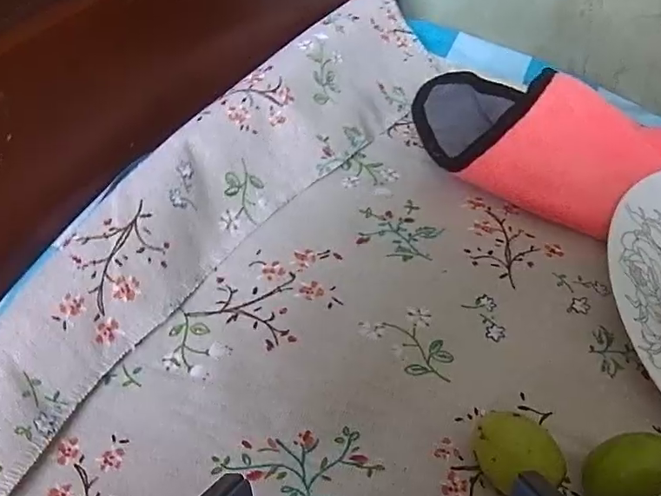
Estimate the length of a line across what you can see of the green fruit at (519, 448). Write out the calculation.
Actual span ≈ 2.8 cm
Edge pixels: (476, 457), (555, 442)
Span in pixels = √((555 - 476)² + (457 - 442)²) = 80 px
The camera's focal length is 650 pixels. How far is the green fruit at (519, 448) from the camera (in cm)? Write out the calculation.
Distance from the camera = focal length × actual span / span in pixels = 650 × 2.8 / 80 = 22.7 cm
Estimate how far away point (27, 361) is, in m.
0.207
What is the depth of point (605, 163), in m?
0.324
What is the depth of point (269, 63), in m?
0.315
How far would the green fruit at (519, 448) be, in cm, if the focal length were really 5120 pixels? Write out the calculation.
Distance from the camera = focal length × actual span / span in pixels = 5120 × 2.8 / 80 = 179.2 cm
